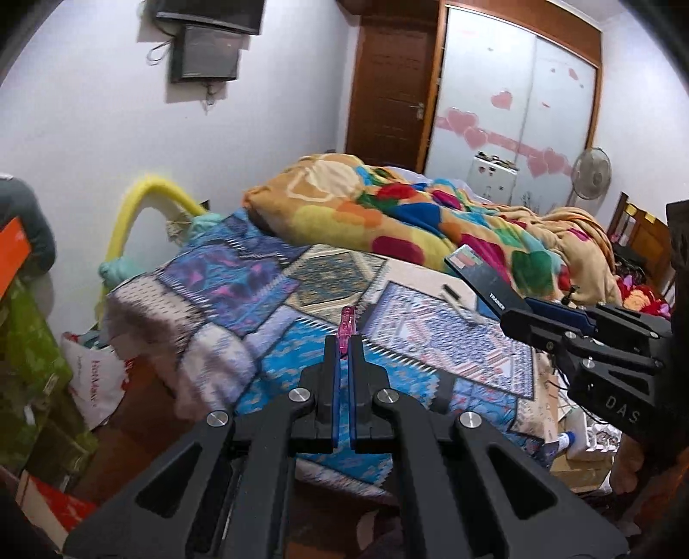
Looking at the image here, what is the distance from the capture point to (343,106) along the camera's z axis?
2.55 metres

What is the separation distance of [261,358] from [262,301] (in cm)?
12.8

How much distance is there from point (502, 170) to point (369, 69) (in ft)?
6.08

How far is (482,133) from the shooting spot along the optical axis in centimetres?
175.3

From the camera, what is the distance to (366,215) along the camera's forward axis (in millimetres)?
697

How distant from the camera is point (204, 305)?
0.38 meters

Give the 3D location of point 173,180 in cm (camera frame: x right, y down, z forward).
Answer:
(-81.9, -46.2, 100.5)

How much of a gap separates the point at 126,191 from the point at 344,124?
252.2 centimetres

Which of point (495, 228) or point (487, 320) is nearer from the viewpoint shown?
point (487, 320)

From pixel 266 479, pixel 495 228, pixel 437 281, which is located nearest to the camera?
pixel 266 479

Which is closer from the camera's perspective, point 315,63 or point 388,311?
point 388,311

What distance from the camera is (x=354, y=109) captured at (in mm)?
2545

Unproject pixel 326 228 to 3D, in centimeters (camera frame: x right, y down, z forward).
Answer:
(-4.9, -12.7, 67.9)

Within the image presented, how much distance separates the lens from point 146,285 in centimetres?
41.8

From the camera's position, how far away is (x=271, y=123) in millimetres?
1583

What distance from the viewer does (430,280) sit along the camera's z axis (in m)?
0.56

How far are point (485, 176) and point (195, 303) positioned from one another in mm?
1963

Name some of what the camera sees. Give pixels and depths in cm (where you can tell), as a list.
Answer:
- thin pink wrapper (346, 323)
- multicoloured blanket (422, 216): 71.6 cm
- yellow foam tube (132, 198): 78.5 cm
- patterned sheet (268, 279): 50.0 cm
